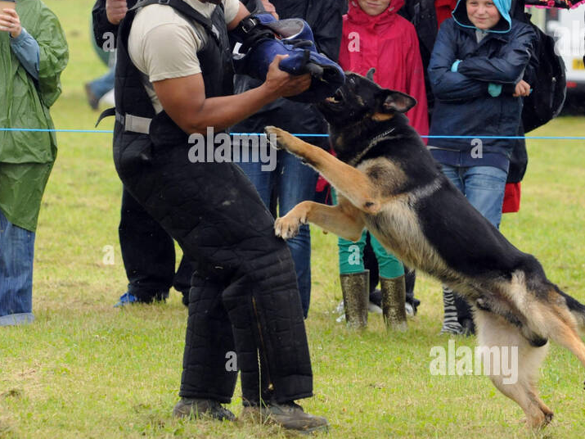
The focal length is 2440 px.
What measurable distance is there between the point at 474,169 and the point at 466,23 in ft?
2.90

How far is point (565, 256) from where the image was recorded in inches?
828

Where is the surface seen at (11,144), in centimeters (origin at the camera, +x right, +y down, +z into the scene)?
(-169, -45, 1465)

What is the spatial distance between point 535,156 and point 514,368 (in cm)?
2126

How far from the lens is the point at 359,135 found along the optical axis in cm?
1170

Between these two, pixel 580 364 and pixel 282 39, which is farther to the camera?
pixel 580 364

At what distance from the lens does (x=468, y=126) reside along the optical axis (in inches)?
579

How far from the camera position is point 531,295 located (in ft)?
36.1

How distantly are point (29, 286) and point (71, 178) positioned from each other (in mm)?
11540

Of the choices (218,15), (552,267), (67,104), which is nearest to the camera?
(218,15)

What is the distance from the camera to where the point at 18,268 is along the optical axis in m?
15.0

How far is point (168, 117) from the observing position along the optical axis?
10.3 metres

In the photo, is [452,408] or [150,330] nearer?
[452,408]

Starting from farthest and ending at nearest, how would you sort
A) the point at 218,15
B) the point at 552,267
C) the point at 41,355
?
the point at 552,267
the point at 41,355
the point at 218,15

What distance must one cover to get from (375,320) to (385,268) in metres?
1.02

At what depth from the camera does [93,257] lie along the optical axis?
66.4ft

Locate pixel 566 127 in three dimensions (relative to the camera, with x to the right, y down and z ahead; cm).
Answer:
(414, -139, 3704)

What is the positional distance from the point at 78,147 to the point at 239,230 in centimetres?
2092

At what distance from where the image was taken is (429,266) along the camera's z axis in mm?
11343

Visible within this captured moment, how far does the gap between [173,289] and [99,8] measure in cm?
271

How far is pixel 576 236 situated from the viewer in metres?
22.7

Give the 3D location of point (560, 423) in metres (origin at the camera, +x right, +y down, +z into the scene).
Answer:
(1.24, 0.94, 11.35)

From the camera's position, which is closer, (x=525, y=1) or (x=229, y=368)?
(x=229, y=368)
